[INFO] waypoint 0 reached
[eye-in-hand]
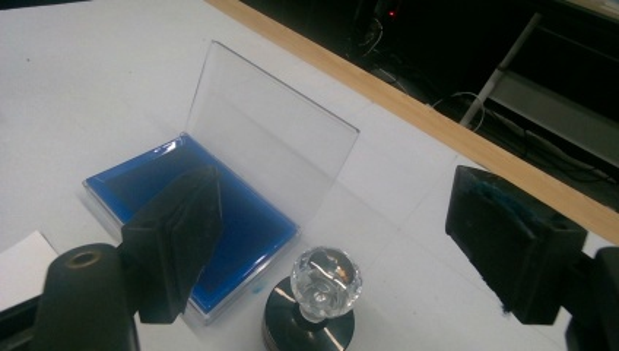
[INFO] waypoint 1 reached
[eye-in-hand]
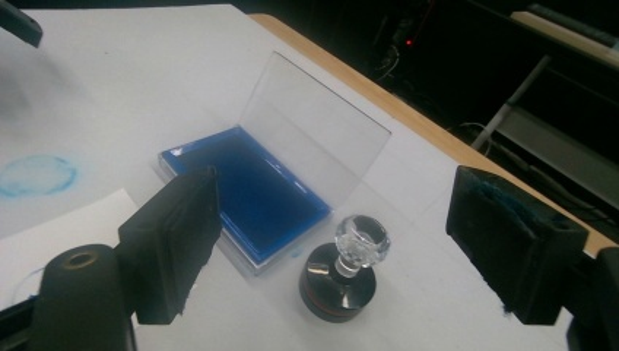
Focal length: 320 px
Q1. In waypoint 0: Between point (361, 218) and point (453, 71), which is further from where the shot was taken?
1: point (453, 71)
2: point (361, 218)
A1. 1

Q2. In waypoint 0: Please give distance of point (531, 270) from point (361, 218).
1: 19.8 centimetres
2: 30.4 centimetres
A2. 1

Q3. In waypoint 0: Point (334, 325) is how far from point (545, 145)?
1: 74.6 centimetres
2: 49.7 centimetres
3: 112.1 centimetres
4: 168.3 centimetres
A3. 4

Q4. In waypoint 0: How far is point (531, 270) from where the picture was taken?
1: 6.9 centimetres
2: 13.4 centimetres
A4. 1

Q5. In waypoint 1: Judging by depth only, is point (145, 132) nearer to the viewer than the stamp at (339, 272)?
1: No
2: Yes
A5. 1

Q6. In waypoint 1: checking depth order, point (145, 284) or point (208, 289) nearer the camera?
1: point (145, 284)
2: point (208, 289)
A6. 1

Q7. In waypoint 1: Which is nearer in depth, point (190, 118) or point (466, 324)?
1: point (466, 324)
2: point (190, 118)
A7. 1

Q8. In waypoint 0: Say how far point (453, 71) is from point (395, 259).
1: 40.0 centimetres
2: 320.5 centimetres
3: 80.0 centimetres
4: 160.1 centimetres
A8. 4

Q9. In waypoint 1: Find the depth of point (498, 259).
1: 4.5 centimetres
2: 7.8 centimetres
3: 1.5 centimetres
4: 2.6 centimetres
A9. 2

